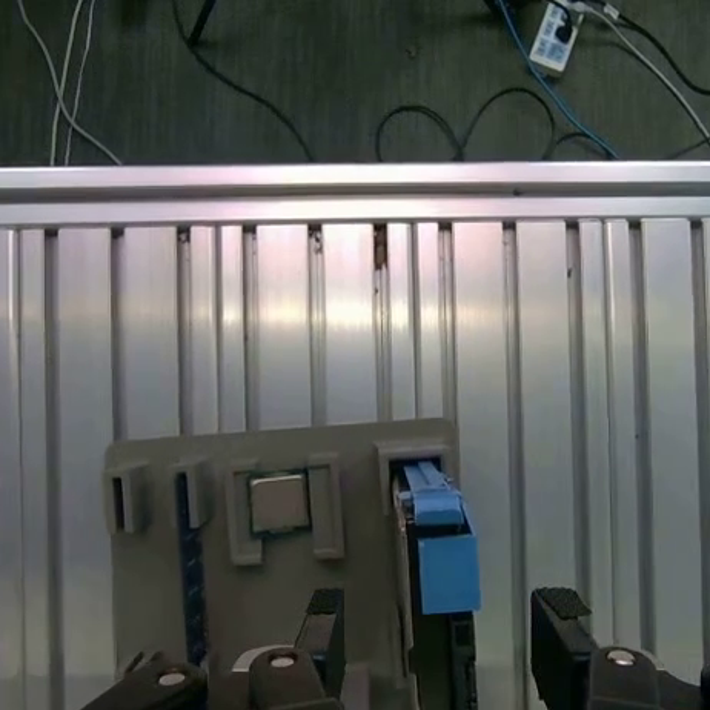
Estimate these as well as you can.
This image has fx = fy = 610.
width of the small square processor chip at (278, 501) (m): 0.03
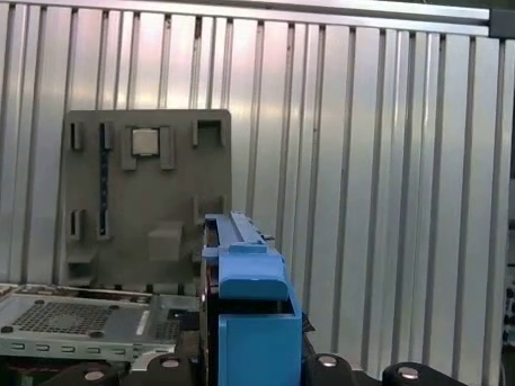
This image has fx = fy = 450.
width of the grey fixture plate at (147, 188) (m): 0.21
